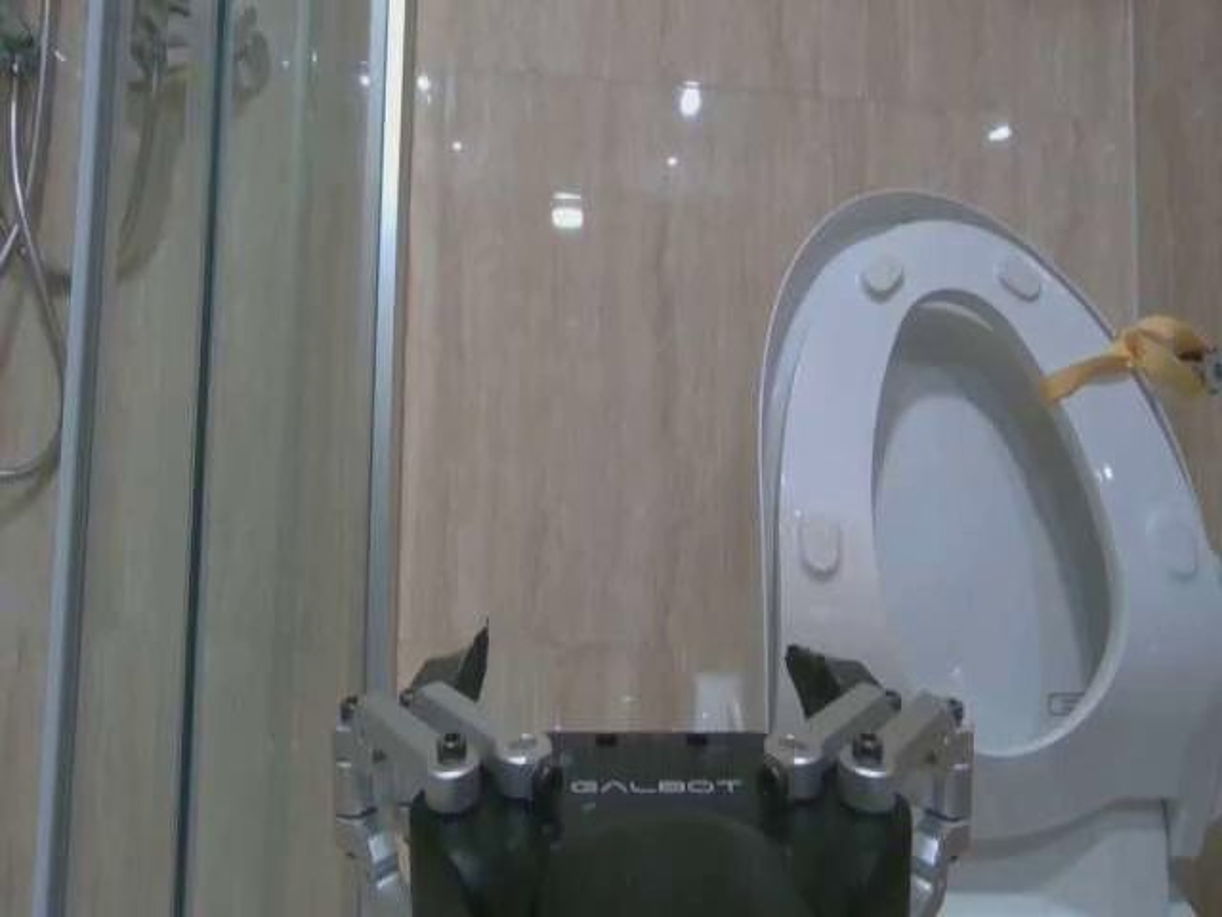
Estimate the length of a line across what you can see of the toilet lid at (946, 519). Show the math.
Physical size: about 36.5 cm
Edges: (762, 519), (1200, 519)
Size in pixels = 1200 - 762 = 438 px
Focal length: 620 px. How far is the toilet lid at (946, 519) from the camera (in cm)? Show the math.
Distance from the camera = focal length * physical size / size in pixels = 620 * 36.5 / 438 = 51.7 cm
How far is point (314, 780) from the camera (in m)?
0.621
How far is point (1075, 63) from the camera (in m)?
0.856
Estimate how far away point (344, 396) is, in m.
0.681
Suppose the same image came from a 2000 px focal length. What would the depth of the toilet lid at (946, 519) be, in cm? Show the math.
Distance from the camera = focal length * physical size / size in pixels = 2000 * 36.5 / 438 = 166.7 cm
